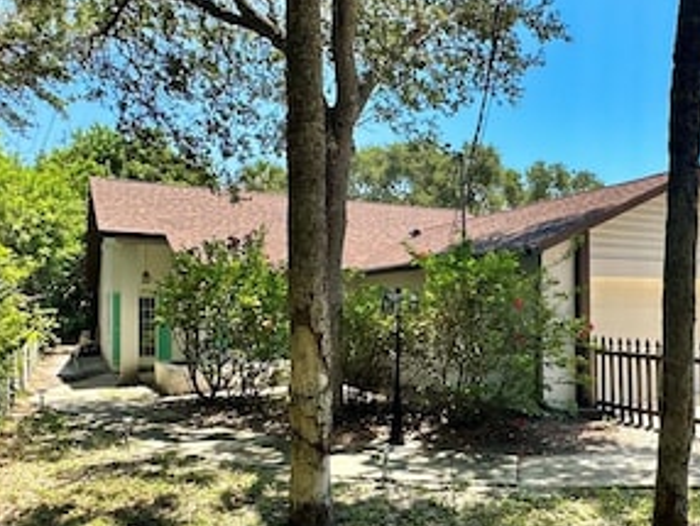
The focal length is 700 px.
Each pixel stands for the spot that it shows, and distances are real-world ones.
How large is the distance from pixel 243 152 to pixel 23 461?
20.2 feet

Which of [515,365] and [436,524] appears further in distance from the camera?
[515,365]

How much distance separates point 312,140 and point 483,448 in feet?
15.2

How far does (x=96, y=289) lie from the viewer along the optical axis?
22.1m

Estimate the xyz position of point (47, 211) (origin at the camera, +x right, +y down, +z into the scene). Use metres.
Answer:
(-8.54, -1.42, 22.72)

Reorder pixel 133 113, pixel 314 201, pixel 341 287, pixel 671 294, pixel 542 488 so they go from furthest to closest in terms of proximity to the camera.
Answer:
pixel 133 113 > pixel 341 287 > pixel 542 488 > pixel 314 201 > pixel 671 294

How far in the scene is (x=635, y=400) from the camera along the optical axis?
31.1 ft

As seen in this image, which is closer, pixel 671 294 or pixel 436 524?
pixel 671 294

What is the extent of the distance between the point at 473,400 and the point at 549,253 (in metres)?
3.06

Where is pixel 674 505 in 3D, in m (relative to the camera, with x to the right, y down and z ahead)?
(2.16, 1.63, 4.25)

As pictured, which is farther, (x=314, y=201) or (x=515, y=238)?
(x=515, y=238)

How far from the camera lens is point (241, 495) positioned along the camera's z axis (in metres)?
6.61

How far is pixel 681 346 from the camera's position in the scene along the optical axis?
418 centimetres

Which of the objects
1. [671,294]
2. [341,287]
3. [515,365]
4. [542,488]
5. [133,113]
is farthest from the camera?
[133,113]

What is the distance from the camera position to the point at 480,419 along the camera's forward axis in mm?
9140

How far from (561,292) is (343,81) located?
462 cm

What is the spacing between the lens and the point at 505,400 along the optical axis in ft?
29.1

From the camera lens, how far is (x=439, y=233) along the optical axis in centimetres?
1829

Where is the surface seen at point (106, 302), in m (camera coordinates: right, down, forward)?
(-5.95, 1.07, 19.26)

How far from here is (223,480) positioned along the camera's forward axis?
720cm

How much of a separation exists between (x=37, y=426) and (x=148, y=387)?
5.28 meters

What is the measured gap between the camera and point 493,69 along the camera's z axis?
11.3 m

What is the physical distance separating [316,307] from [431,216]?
1669cm
